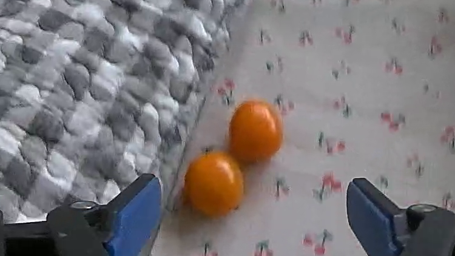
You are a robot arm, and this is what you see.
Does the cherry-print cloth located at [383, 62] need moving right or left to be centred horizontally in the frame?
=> left
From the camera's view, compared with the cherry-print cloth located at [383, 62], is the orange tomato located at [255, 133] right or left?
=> left
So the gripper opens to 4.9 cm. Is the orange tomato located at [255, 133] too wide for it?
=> no
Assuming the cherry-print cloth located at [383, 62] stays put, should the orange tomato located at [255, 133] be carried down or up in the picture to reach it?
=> up
